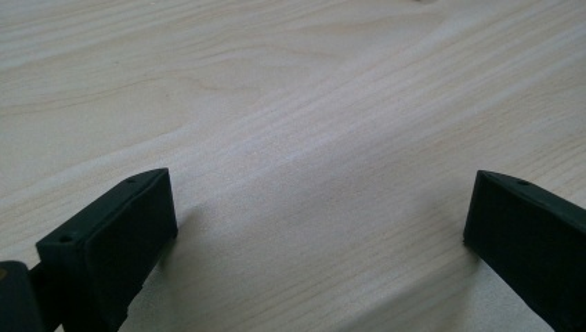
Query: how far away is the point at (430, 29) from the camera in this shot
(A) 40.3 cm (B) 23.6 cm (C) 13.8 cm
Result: (C) 13.8 cm
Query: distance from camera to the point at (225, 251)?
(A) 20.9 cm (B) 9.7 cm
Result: (B) 9.7 cm
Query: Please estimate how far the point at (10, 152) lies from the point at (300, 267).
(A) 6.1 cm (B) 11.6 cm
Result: (B) 11.6 cm
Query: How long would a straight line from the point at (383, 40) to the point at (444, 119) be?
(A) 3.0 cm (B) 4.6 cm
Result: (B) 4.6 cm
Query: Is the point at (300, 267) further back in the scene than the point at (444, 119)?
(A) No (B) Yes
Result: (A) No
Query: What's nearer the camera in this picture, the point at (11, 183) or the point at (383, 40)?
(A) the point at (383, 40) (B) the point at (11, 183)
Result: (B) the point at (11, 183)
